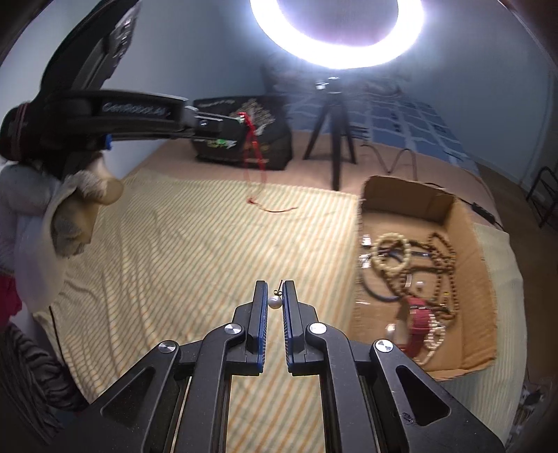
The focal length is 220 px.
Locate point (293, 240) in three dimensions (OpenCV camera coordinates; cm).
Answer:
(2.6, 1.3, 30.0)

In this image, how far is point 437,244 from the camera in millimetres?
259

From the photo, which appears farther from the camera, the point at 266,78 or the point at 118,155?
the point at 266,78

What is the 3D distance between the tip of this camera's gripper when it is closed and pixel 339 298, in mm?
137

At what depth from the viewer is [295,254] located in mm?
285

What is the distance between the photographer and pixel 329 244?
290mm

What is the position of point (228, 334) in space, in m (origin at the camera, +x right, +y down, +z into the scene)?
(-0.018, 0.039, 0.074)

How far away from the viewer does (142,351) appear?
0.203 metres

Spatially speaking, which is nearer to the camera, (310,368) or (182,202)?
(310,368)

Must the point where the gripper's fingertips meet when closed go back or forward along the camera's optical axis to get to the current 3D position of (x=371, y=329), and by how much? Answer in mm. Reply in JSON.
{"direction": "forward", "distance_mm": 72}

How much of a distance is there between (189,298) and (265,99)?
373 millimetres

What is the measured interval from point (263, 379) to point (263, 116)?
16.81 inches

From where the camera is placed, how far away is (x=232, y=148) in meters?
0.427

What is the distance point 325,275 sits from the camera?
25.9 cm

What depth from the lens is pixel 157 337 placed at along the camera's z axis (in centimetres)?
21.7

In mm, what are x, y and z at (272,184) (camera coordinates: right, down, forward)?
(-4, -85, 386)

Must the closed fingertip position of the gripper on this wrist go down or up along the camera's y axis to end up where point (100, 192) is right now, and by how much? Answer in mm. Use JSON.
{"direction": "up", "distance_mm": 61}

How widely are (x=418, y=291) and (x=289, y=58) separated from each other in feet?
3.826

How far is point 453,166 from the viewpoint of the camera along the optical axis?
423mm

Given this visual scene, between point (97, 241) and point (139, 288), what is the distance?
0.196m

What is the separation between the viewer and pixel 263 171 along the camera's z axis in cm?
43.5

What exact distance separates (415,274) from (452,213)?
0.432 ft

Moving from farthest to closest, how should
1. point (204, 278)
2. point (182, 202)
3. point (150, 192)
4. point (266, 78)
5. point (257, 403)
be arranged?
point (266, 78)
point (150, 192)
point (182, 202)
point (204, 278)
point (257, 403)

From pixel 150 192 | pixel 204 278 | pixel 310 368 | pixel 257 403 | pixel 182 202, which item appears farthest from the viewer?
pixel 150 192

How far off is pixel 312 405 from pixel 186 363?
17.4 cm

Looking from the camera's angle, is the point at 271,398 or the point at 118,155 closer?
the point at 271,398

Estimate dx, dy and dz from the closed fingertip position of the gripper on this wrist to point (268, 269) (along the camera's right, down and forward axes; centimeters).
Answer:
(-0.8, 1.1, 14.4)
